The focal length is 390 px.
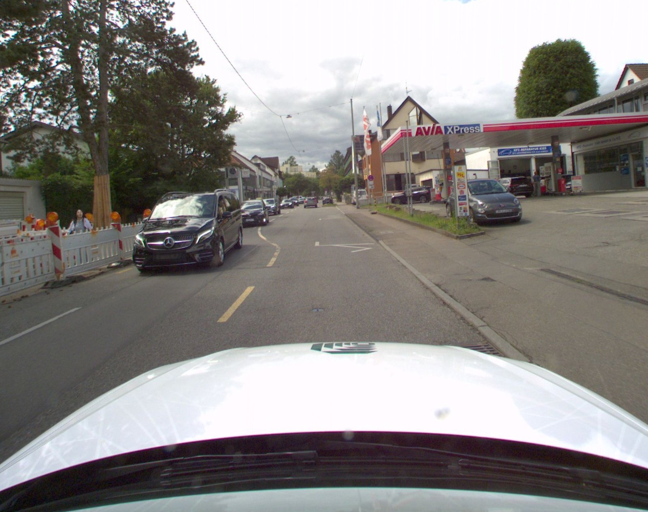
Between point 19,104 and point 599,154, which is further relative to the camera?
point 599,154

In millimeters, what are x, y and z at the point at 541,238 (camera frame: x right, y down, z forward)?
(5370, -428, 9525)

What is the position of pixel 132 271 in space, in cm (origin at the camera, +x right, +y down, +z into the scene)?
(-470, 32, 997)

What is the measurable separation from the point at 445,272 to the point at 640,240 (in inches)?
161

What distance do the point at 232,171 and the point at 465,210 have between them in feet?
111

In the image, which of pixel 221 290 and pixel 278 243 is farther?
pixel 278 243

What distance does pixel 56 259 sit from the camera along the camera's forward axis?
28.7 ft

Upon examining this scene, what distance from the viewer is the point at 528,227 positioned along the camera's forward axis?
448 inches

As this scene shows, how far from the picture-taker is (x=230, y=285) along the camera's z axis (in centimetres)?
742

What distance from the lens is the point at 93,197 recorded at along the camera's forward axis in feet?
81.8

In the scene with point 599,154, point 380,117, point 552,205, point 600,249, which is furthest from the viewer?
point 380,117

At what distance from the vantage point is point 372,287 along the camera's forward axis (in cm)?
681

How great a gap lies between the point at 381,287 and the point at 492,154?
3727 centimetres

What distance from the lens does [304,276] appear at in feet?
25.7

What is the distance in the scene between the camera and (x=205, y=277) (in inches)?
322

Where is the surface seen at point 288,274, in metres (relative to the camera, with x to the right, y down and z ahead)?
(-0.72, 0.33, 8.19)

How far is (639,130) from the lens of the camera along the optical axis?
71.5 feet

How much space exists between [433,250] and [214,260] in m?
5.35

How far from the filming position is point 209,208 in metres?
11.0

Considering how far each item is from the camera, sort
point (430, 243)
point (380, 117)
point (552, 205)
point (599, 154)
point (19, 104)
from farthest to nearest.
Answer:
1. point (380, 117)
2. point (599, 154)
3. point (19, 104)
4. point (552, 205)
5. point (430, 243)

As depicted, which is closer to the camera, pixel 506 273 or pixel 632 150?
pixel 506 273

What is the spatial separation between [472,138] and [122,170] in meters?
24.5

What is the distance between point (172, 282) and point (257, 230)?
474 inches
